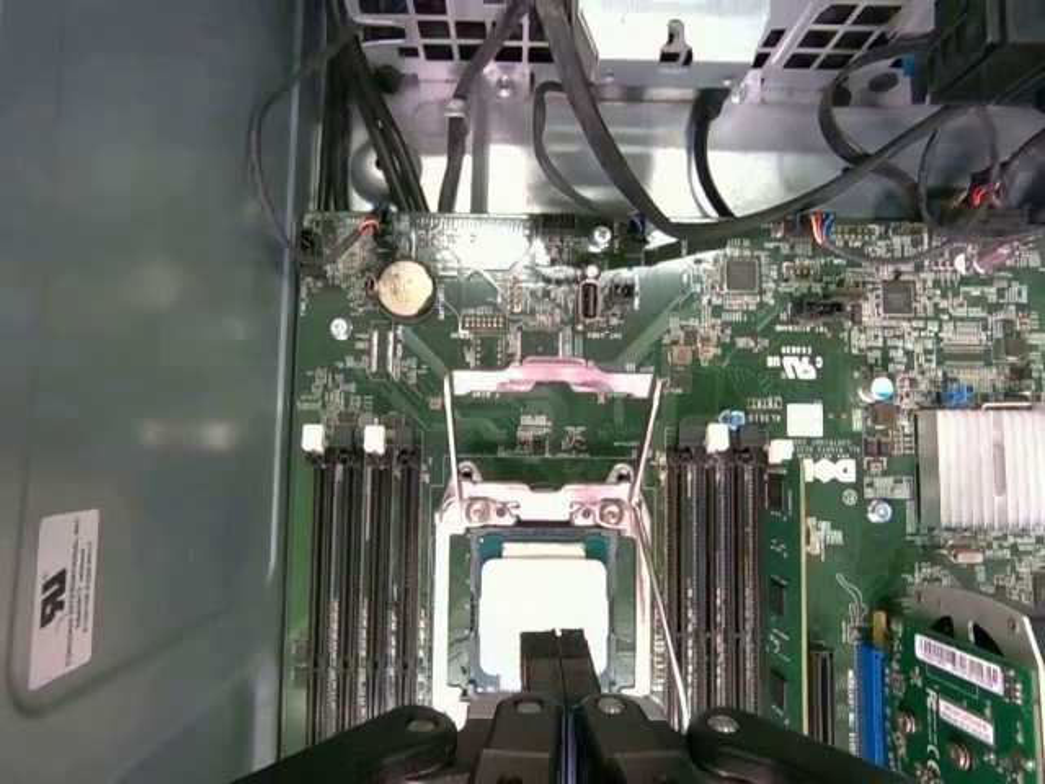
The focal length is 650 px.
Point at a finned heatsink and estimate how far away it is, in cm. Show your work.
Position in the image: (980, 471)
Endpoints: (981, 410), (981, 530)
Span in the image = 530 - 410 = 120 px
Real span ≈ 4.2 cm
Distance from the camera = focal length × real span / span in the image = 650 × 4.2 / 120 = 22.8 cm
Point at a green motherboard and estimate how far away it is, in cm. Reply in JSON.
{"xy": [539, 327], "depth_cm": 23.5}
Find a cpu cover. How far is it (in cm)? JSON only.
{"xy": [539, 512], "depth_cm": 22.4}
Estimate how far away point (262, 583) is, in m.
0.212
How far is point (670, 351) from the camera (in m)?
0.235
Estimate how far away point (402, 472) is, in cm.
22.6
